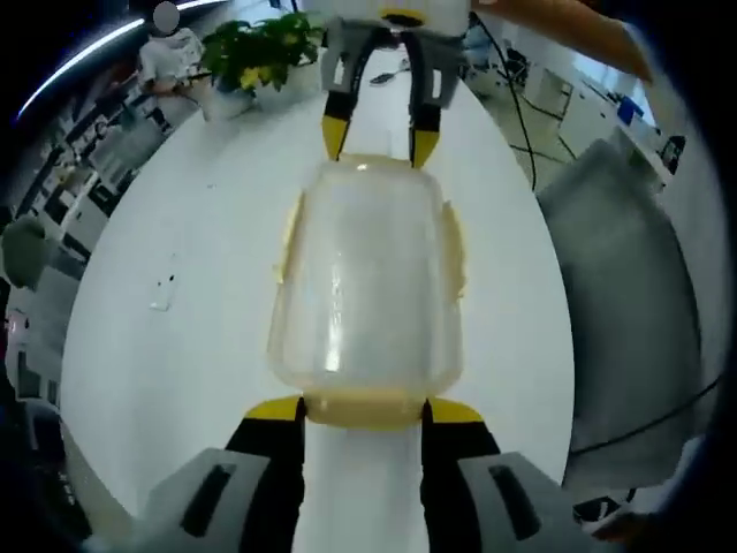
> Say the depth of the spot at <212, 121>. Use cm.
58.0
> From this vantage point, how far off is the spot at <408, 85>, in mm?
531
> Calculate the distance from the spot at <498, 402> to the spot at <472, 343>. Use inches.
2.9
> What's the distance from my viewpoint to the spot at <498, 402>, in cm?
20.7
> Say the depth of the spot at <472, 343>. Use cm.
23.7
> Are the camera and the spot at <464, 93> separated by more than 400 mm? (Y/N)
Y
